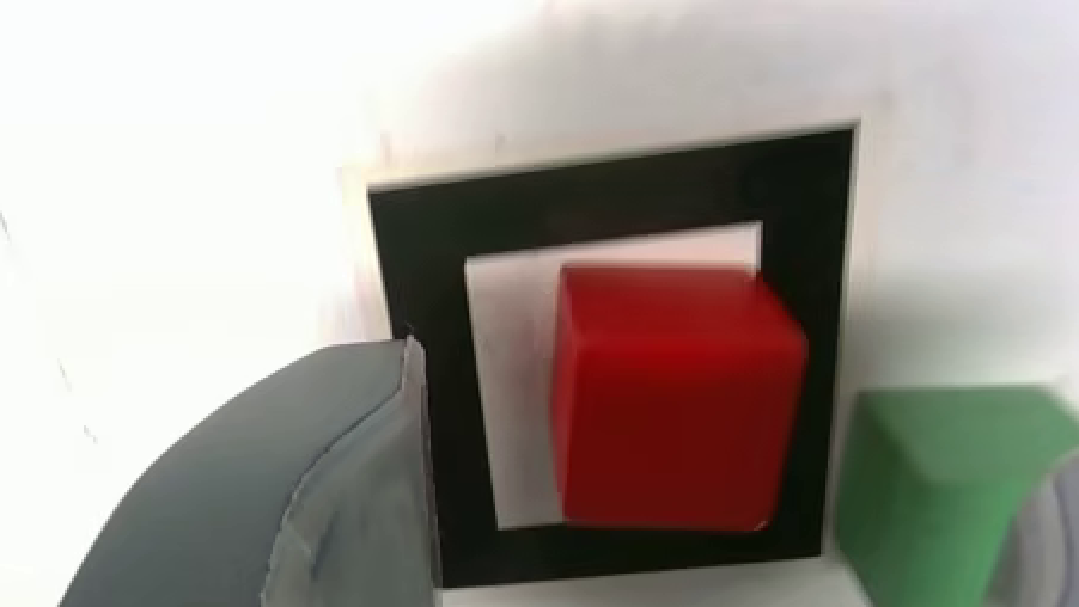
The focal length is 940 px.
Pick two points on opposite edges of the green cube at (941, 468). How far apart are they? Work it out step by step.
Physical size ≈ 5.3 cm
Opposite edges: (865, 594), (991, 388)
Size in pixels = √((991 - 865)² + (594 - 388)²) = 241 px
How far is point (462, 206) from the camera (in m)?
0.193
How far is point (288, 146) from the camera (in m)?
0.189
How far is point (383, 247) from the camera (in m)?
0.199
